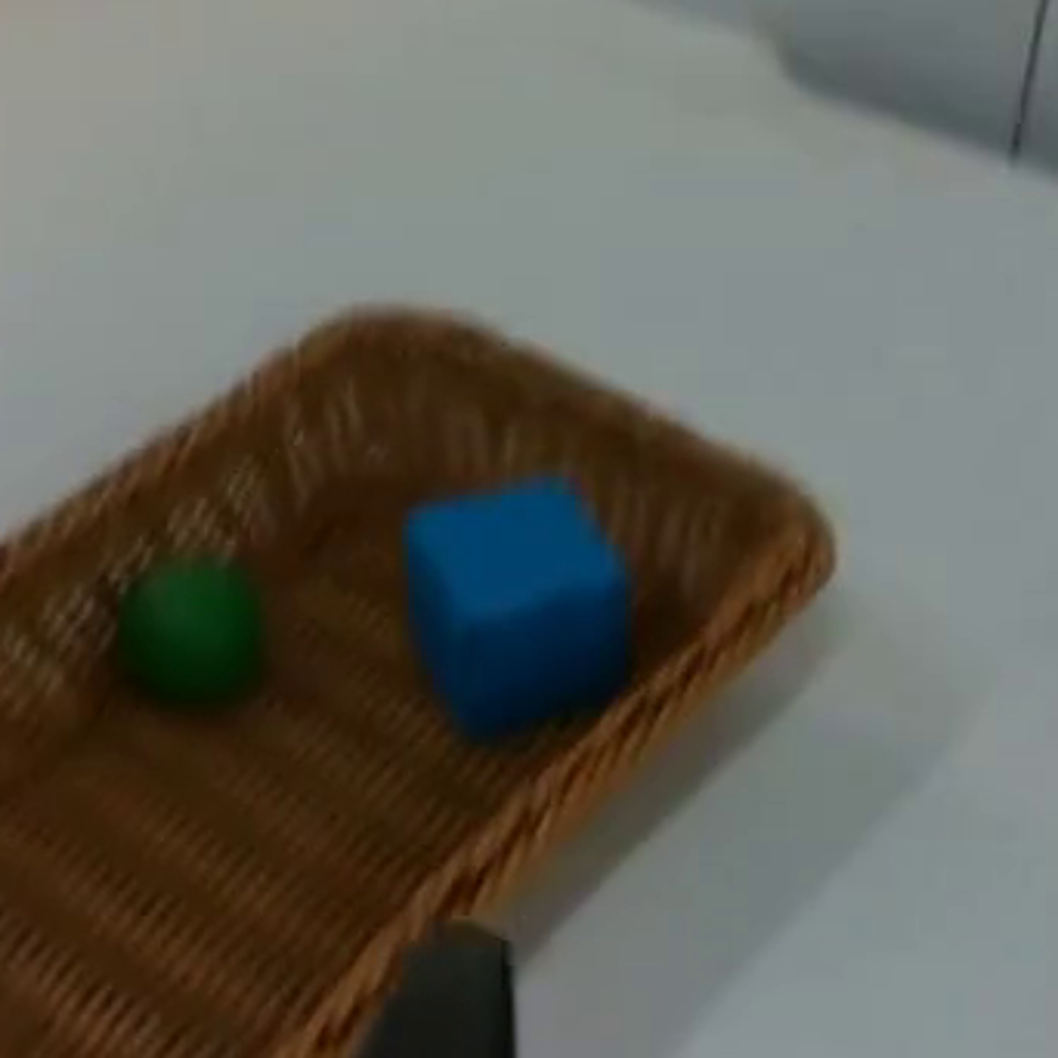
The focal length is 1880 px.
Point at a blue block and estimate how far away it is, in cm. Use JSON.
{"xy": [518, 589], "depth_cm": 51.7}
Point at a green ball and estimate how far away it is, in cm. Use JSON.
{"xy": [187, 620], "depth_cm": 53.8}
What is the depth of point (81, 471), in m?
0.663
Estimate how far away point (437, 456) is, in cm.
62.3
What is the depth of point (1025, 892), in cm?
51.9
